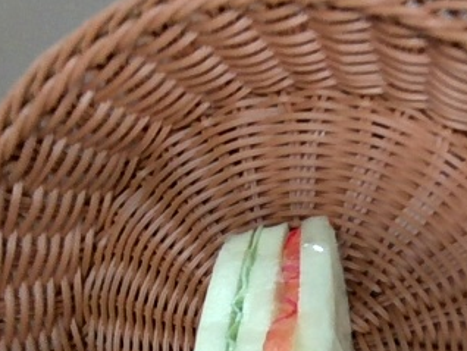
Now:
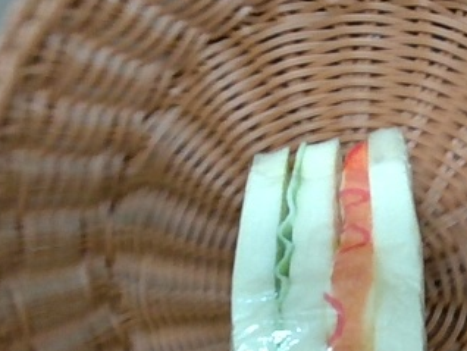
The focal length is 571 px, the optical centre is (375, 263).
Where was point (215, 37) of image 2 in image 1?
[178, 127]
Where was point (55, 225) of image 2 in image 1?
[32, 296]
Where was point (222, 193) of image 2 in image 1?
[185, 265]
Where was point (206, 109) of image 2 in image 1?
[169, 190]
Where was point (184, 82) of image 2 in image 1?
[150, 166]
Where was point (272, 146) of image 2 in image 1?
[230, 225]
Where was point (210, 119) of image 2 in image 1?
[174, 200]
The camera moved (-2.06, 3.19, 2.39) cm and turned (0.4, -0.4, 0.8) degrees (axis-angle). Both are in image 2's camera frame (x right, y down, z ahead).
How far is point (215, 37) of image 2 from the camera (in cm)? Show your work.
Same point in image 1: (178, 127)
Lens distortion: small
With the camera's turn undone = (178, 127) rotated by (-0.4, 0.4, -0.8) degrees = (181, 134)
Disparity in y = 134 - 37 = 97 px
Pixels from centre = 134 - 263 = -129 px
Depth = (focal length * move down - pixels from centre * move ahead) / disparity = (571 * 3.19 - (-129) * 2.39) / 97 = (1821.49 - (-308.31)) / 97 = 2129.8 / 97 = 22.0 cm
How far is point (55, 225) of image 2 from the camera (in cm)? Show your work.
Same point in image 1: (32, 296)
Lens distortion: small
With the camera's turn undone = (32, 296) rotated by (-0.4, 0.4, -0.8) degrees = (38, 305)
Disparity in y = 305 - 225 = 80 px
Pixels from centre = 305 - 263 = 42 px
Depth = (focal length * move down - pixels from centre * move ahead) / disparity = (571 * 3.19 - 42 * 2.39) / 80 = (1821.49 - 100.38) / 80 = 1721.11 / 80 = 21.5 cm
